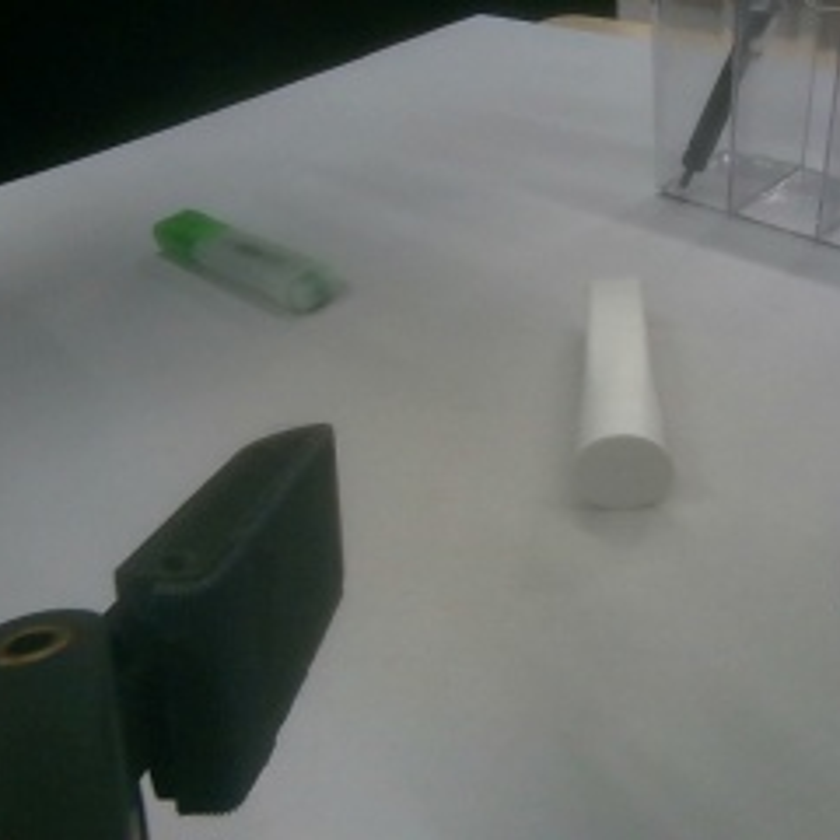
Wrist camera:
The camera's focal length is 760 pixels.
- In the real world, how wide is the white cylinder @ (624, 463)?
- 0.020 meters
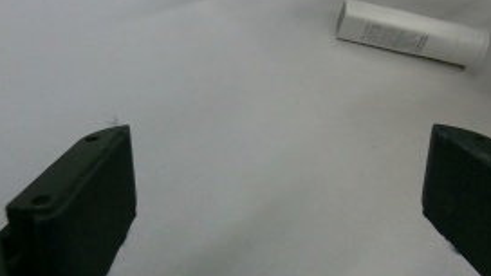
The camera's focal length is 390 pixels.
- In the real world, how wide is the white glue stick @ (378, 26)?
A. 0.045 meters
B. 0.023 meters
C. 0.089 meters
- B
